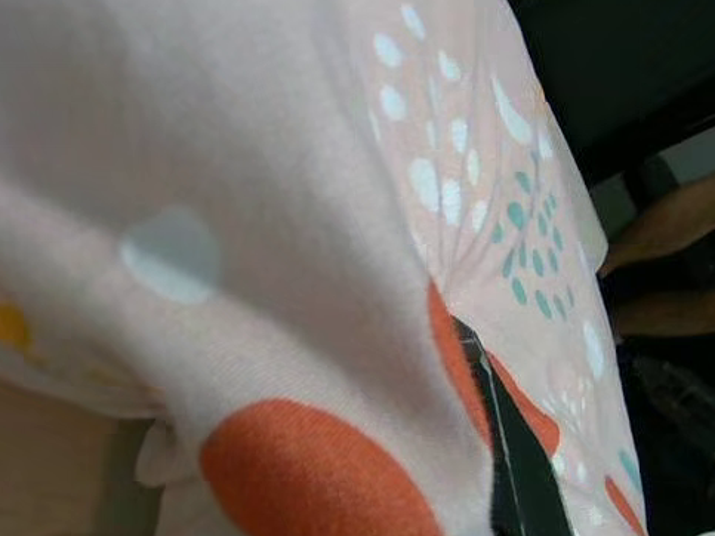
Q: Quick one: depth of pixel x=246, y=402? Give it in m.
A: 0.061
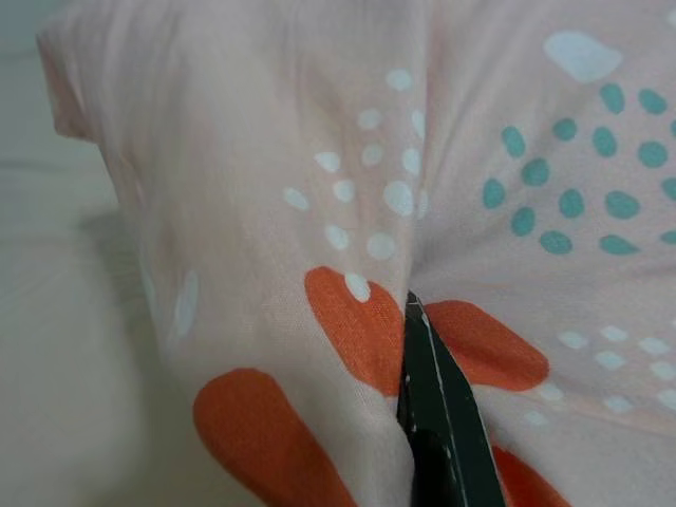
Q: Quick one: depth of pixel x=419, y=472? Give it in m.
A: 0.066
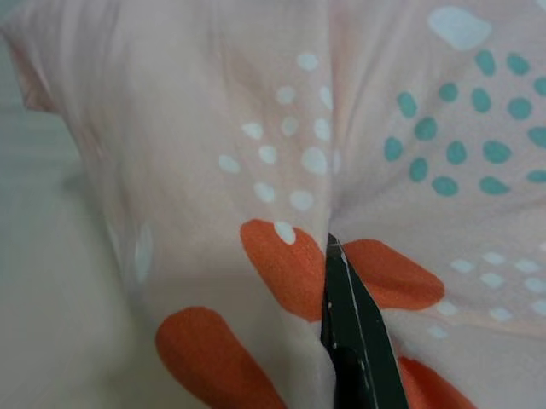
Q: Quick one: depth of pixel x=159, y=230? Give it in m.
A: 0.079
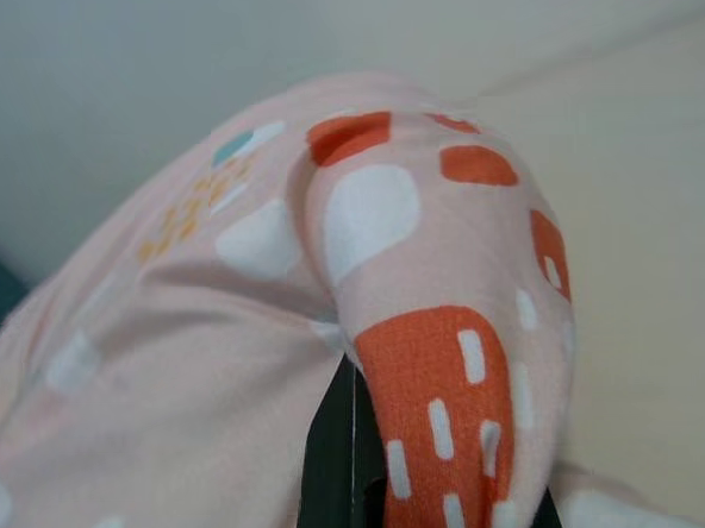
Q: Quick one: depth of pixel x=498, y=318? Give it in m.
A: 0.072
